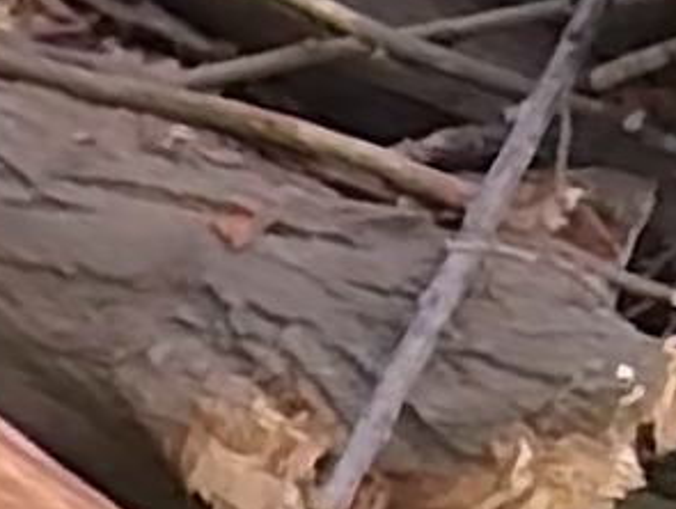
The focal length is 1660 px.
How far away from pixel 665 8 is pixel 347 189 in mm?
230

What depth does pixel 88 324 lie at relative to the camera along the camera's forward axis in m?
0.853

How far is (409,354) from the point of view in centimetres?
74.0

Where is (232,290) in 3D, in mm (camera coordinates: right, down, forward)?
(-52, 17, 824)

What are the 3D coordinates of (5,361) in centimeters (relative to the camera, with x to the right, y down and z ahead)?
(-17.6, 5.6, 89.2)

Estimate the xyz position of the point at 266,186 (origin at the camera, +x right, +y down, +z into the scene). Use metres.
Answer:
(-0.037, -0.035, 0.867)

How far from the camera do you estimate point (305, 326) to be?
0.804m

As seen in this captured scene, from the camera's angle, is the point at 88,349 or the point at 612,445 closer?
the point at 612,445

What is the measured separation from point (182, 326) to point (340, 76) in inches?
12.99

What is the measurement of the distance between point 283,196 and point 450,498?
185 mm

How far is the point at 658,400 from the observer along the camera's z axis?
2.443 ft

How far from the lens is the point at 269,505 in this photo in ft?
2.652

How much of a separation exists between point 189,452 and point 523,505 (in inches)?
6.41

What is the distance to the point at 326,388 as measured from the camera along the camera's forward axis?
2.584ft

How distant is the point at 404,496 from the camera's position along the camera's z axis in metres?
0.793

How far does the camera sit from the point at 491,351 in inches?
30.40

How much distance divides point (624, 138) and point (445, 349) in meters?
0.215

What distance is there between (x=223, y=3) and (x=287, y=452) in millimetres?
545

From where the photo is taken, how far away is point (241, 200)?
0.853 metres
